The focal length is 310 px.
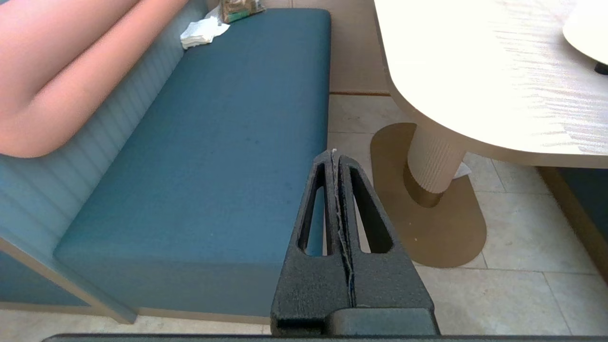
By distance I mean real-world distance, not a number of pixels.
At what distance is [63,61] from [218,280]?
1.602ft

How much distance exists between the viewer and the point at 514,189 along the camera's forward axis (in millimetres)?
1294

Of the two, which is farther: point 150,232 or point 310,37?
point 310,37

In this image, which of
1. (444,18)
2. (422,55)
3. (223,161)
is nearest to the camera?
(422,55)

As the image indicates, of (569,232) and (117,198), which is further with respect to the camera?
(569,232)

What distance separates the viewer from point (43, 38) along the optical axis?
0.516 meters

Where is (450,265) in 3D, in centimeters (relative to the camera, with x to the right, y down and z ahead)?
(49.6, 31.2, 105.9)

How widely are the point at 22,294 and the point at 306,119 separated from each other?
2.809 ft

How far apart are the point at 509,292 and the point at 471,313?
16.9 centimetres

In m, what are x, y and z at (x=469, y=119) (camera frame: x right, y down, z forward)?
(0.195, -0.065, 0.368)

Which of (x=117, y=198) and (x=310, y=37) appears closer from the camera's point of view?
(x=117, y=198)

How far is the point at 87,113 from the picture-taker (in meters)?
0.582

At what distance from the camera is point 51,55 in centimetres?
52.1

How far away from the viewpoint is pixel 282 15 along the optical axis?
1.273 metres

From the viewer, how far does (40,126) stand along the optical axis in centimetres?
49.8

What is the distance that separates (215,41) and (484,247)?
123.6 cm

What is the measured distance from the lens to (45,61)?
1.685ft

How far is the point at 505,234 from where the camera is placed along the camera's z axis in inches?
45.66

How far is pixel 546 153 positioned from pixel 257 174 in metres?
0.514

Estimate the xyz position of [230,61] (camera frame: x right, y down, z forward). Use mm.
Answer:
(-247, -373, 1029)

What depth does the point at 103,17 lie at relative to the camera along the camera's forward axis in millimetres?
620

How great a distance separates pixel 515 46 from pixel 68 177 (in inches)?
32.76

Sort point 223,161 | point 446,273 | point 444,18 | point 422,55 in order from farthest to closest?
point 446,273
point 223,161
point 444,18
point 422,55
